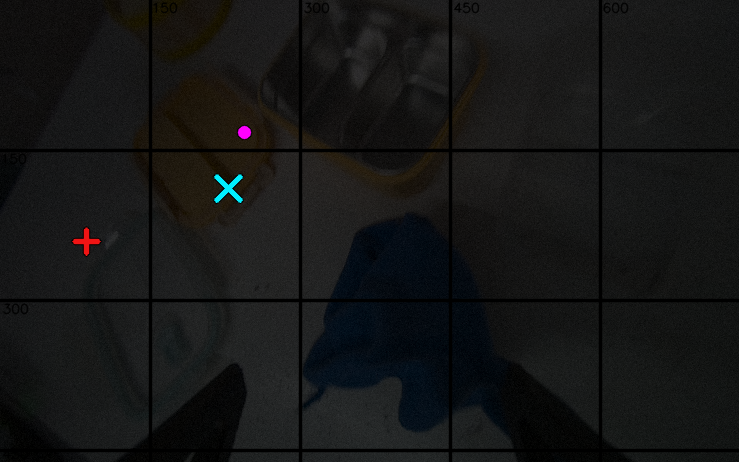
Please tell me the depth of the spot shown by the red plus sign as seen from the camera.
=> Roughly 36.9cm from the viewpoint.
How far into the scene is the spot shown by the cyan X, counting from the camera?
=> Somewhere near 30.1cm.
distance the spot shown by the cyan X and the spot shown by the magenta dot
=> Looks like 8.4cm.
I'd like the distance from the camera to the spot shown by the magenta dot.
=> About 34.0cm.
